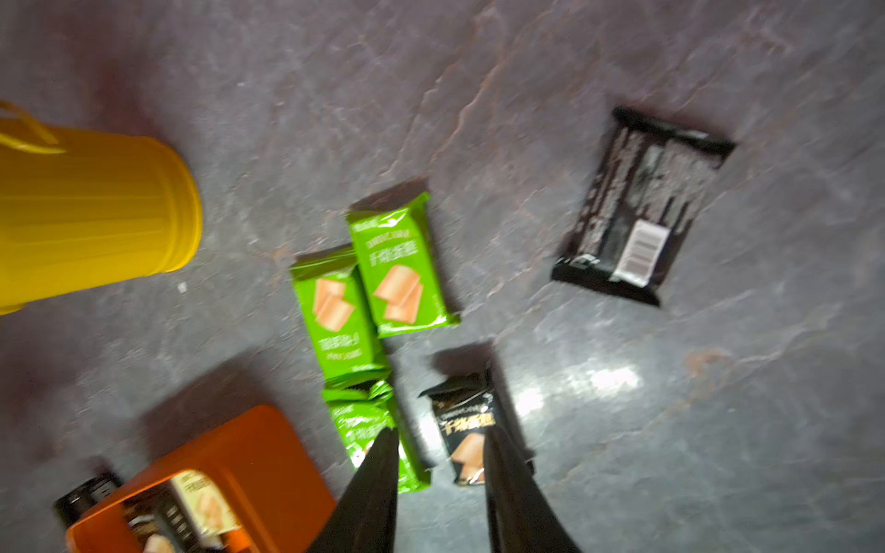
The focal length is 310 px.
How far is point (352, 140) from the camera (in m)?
0.186
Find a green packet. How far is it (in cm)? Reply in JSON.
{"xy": [392, 237], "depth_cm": 17.6}
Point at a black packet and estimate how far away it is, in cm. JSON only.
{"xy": [662, 160], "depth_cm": 13.9}
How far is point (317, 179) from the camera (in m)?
0.197
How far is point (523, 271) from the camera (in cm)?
17.6
